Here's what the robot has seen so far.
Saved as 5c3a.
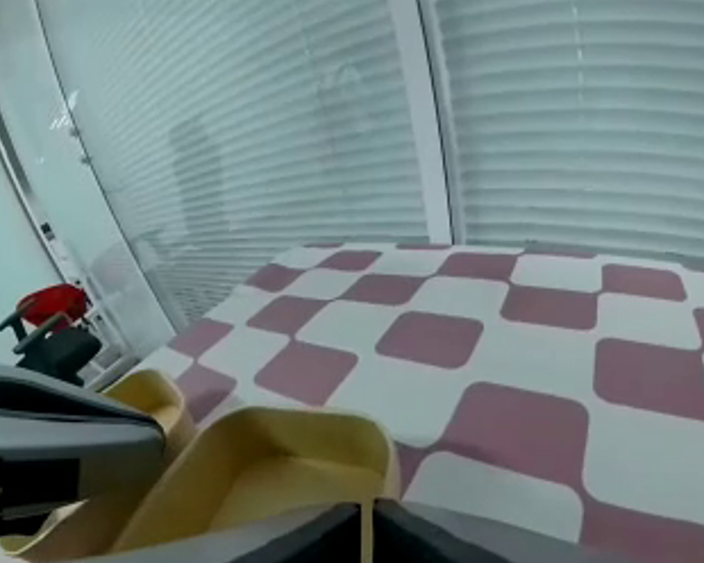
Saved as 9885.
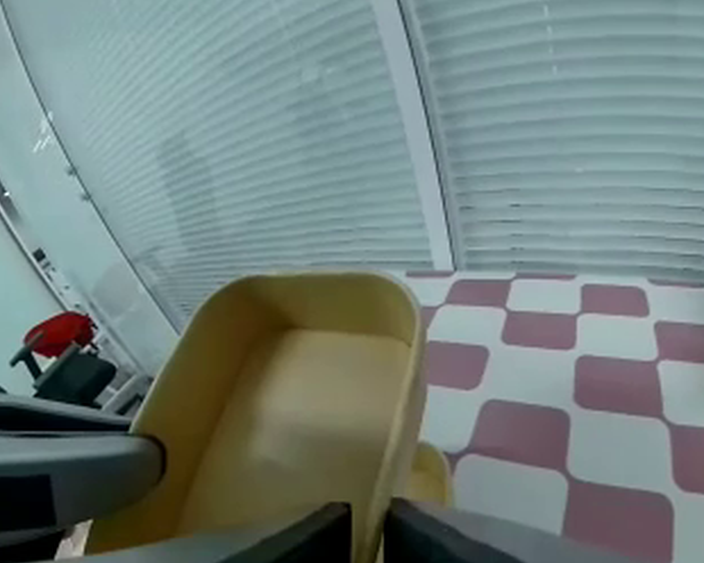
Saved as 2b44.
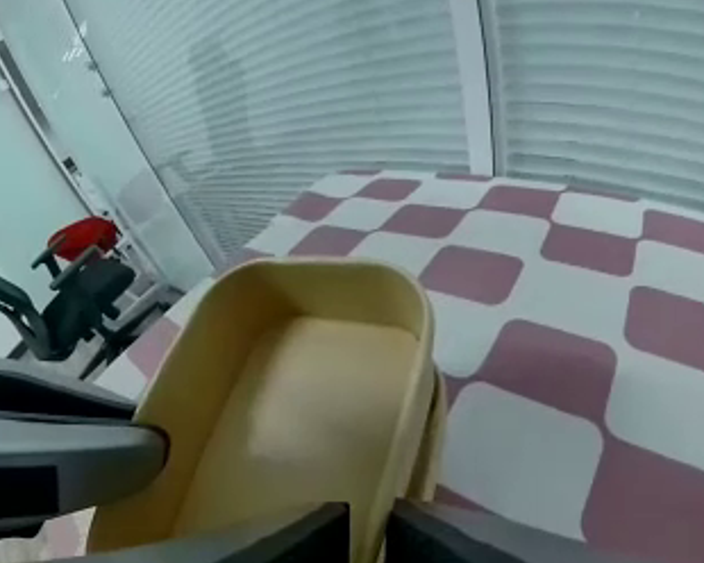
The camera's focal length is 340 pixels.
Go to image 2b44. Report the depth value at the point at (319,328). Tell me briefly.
164 mm.

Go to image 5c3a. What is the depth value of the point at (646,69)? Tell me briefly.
I'd say 252 mm.

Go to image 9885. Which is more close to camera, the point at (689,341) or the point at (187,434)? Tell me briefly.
Pretty sure it's the point at (187,434).

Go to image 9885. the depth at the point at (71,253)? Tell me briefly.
Somewhere near 1361 mm.

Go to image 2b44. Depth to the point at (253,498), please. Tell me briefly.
It's about 130 mm away.

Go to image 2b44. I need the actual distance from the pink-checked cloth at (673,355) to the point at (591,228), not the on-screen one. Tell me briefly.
roughly 158 mm

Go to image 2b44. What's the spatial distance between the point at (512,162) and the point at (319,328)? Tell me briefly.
388 mm or so.

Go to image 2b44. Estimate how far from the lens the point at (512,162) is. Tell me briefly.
It's about 422 mm away.

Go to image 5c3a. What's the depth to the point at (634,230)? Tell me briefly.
The camera is 325 mm from the point at (634,230).

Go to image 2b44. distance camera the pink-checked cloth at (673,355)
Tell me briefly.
That's 172 mm.

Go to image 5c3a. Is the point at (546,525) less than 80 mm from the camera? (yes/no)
no

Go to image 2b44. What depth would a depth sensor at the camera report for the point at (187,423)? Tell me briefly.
The camera is 145 mm from the point at (187,423).

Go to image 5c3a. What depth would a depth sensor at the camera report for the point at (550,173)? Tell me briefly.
360 mm from the camera.

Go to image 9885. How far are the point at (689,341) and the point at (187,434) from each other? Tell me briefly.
Estimated: 446 mm.

